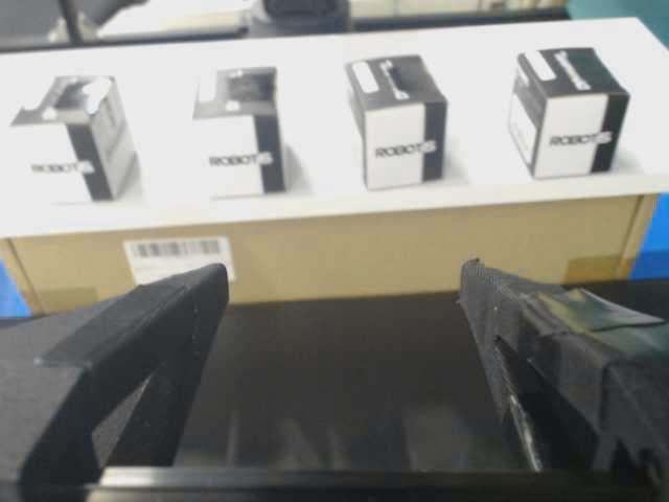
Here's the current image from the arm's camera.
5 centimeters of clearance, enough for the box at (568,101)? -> No.
